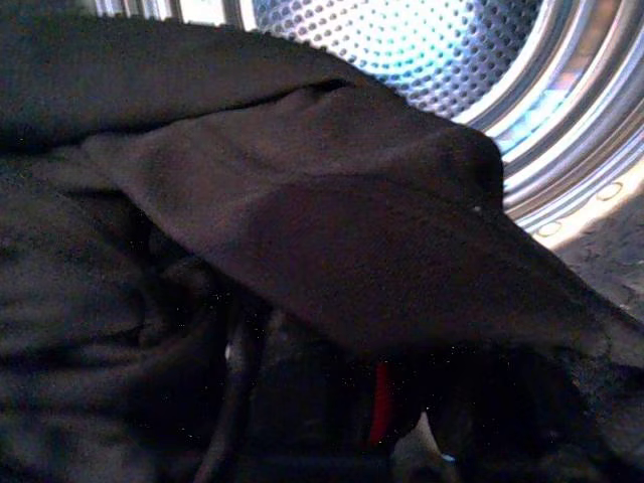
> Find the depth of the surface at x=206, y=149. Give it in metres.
The camera is separated from the surface at x=206, y=149 by 0.074 m.
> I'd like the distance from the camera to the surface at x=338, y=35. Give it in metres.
Seen from the camera, the surface at x=338, y=35 lies at a depth of 0.467 m.
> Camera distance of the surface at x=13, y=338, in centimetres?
Along the camera's viewing axis, the surface at x=13, y=338 is 6.9 cm out.
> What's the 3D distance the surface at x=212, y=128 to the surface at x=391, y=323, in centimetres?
A string stretched from the surface at x=212, y=128 to the surface at x=391, y=323 would measure 4.9 cm.
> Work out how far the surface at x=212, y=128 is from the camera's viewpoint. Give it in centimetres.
Seen from the camera, the surface at x=212, y=128 lies at a depth of 7.7 cm.
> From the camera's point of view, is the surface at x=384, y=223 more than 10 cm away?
no
